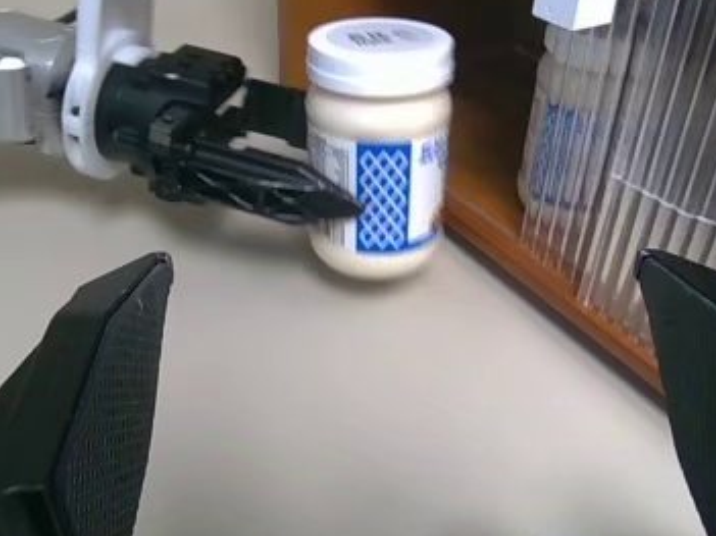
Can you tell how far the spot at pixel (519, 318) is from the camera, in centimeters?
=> 34.4 cm.
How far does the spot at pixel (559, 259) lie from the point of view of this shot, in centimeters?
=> 32.5 cm.
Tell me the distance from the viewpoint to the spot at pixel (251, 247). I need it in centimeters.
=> 37.0 cm.
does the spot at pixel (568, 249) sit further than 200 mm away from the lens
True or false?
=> True.
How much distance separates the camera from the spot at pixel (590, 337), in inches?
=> 12.5 in.
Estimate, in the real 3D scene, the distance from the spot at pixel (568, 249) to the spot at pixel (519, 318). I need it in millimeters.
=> 40 mm.
